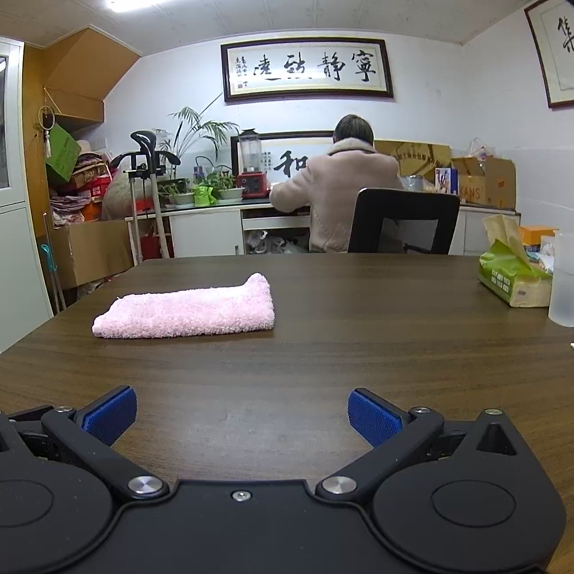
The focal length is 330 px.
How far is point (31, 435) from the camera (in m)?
0.074
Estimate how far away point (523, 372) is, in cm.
24.9
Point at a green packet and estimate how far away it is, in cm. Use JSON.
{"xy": [512, 280], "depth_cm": 38.1}
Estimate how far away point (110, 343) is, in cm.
40.5
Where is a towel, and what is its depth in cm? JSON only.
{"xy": [245, 307], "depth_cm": 43.8}
